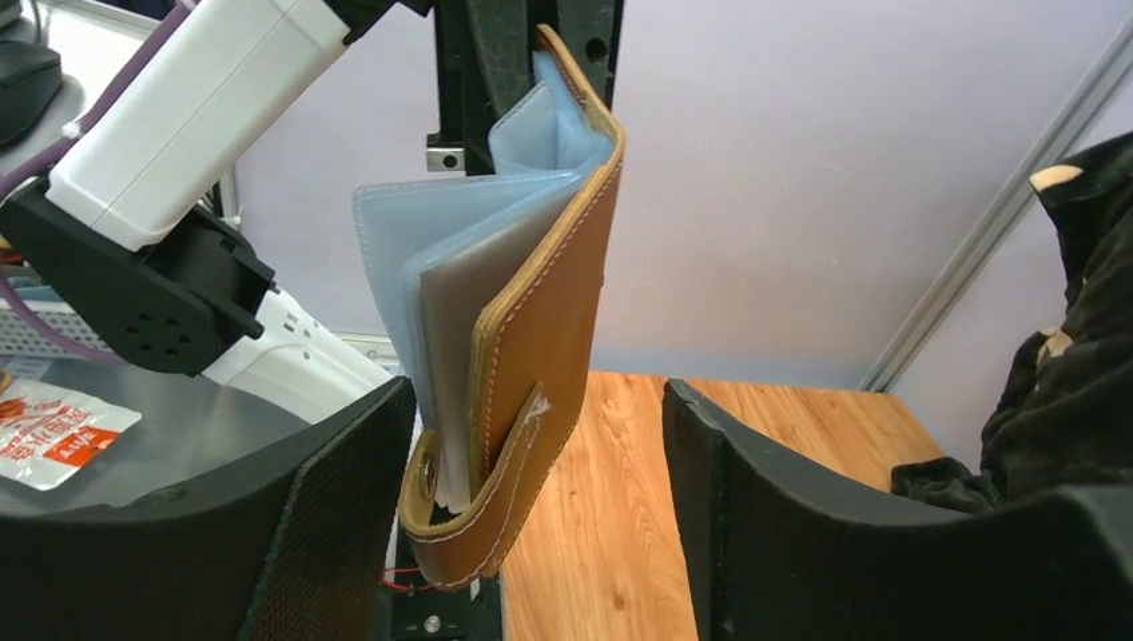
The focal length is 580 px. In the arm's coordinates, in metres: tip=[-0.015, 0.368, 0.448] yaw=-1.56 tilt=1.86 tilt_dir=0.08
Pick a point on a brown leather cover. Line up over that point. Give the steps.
Brown leather cover: at (450, 544)
Where the gripper would land: below the image
Error right in the image ≈ -0.014 m
Error up in the image ≈ -0.038 m (measured parallel to the ground, though from here the point appears above the landing spot)
Image right, in the arm's axes = (cos(yaw), sin(yaw)) = (cos(-1.56), sin(-1.56)) = (0.011, -1.000)
Image up, in the arm's axes = (-sin(yaw), cos(yaw)) = (1.000, 0.011)
Move = error right × image right + error up × image up = -0.014 × (0.011, -1.000) + (-0.038) × (1.000, 0.011) = (-0.038, 0.014) m
New position = tip + move = (-0.015, 0.368) + (-0.038, 0.014) = (-0.053, 0.382) m
Distance to move = √((-0.038)² + 0.014²) = 0.040 m
Lined up before moving (within 0.02 m)? 0.040 ≥ 0.02, so no
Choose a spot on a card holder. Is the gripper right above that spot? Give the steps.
Card holder: at (465, 237)
Where the gripper would land: below the image
Error right in the image ≈ -0.024 m
Error up in the image ≈ -0.009 m (measured parallel to the ground, though from here the point appears above the landing spot)
Image right, in the arm's axes = (cos(yaw), sin(yaw)) = (cos(-1.56), sin(-1.56)) = (0.011, -1.000)
Image up, in the arm's axes = (-sin(yaw), cos(yaw)) = (1.000, 0.011)
Move = error right × image right + error up × image up = -0.024 × (0.011, -1.000) + (-0.009) × (1.000, 0.011) = (-0.009, 0.024) m
New position = tip + move = (-0.015, 0.368) + (-0.009, 0.024) = (-0.024, 0.392) m
Distance to move = √((-0.009)² + 0.024²) = 0.026 m
Lined up (within 0.02 m)? 0.026 ≥ 0.02, so no
